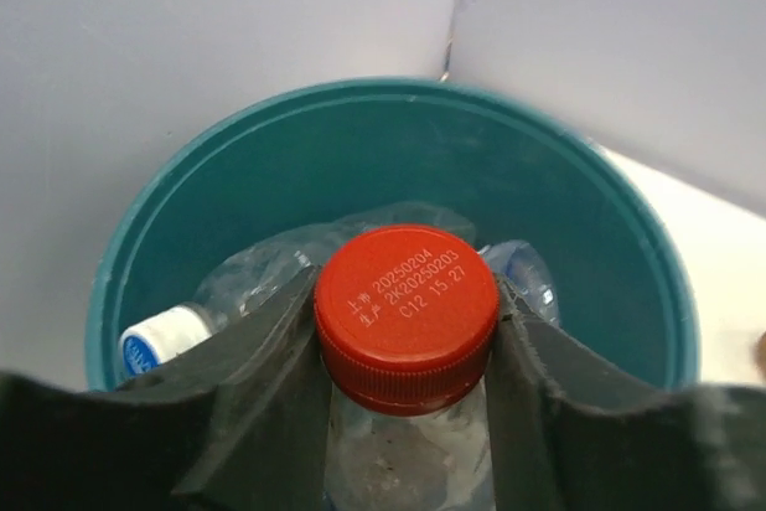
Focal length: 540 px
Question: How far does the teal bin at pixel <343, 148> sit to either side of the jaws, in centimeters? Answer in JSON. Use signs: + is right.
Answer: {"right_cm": -4.5}

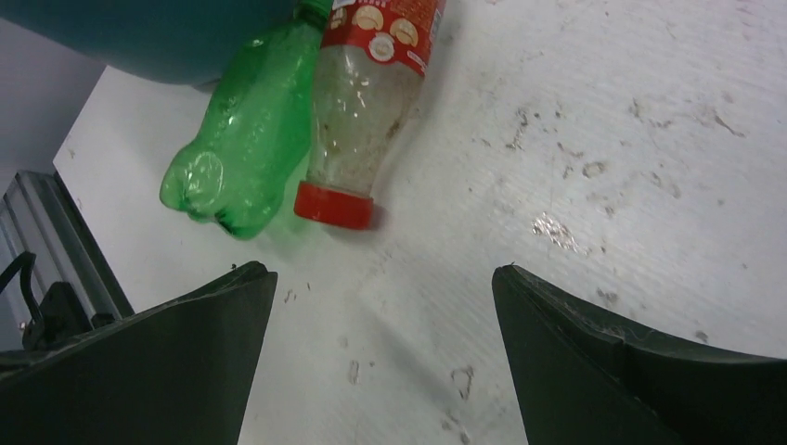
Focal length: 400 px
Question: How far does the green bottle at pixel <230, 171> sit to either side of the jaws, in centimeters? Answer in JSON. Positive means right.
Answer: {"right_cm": -7.8}

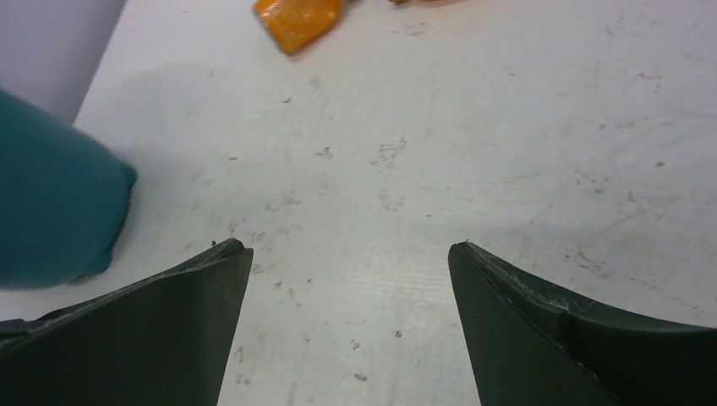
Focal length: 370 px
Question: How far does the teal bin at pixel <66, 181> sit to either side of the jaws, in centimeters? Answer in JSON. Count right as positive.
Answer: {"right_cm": -30.9}

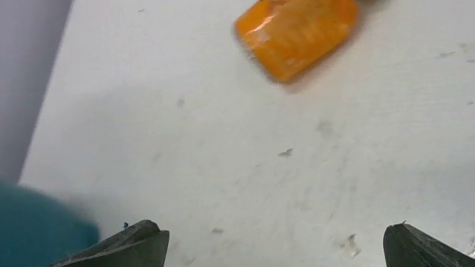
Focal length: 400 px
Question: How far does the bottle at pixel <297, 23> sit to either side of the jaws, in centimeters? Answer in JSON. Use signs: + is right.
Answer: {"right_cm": 1.5}

